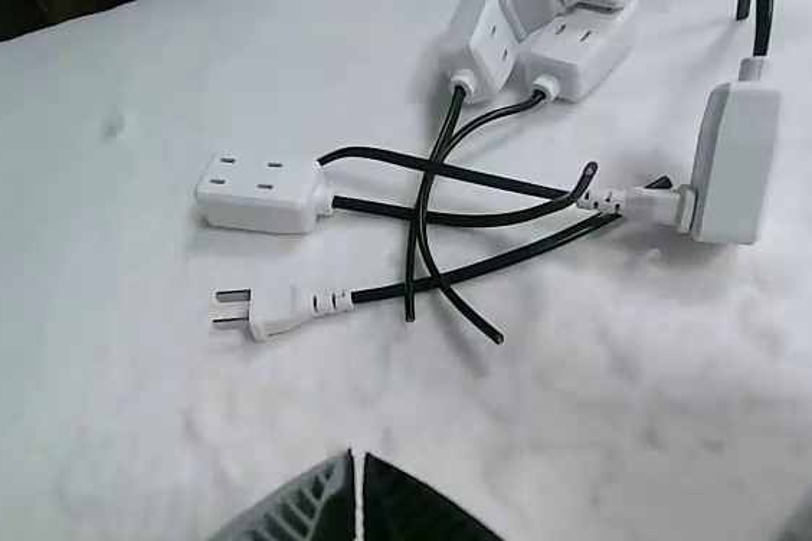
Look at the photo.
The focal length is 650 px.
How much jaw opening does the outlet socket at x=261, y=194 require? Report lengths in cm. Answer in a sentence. The outlet socket at x=261, y=194 is approximately 2.9 cm in width.
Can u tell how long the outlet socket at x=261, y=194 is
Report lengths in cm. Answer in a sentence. Taking its longest dimension, the outlet socket at x=261, y=194 measures about 5.6 cm.
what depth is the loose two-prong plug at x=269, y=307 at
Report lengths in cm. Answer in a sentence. From where the picture was taken, the loose two-prong plug at x=269, y=307 is about 23.9 cm away.
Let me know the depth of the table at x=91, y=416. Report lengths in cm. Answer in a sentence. Looking through the camera, the table at x=91, y=416 is about 24.4 cm away.
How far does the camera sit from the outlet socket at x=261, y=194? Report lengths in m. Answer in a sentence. In camera coordinates, the outlet socket at x=261, y=194 has a depth of 0.260 m.
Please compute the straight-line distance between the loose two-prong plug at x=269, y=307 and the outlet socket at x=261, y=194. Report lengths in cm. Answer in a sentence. The estimated distance from the outlet socket at x=261, y=194 to the loose two-prong plug at x=269, y=307 is 5.1 cm.
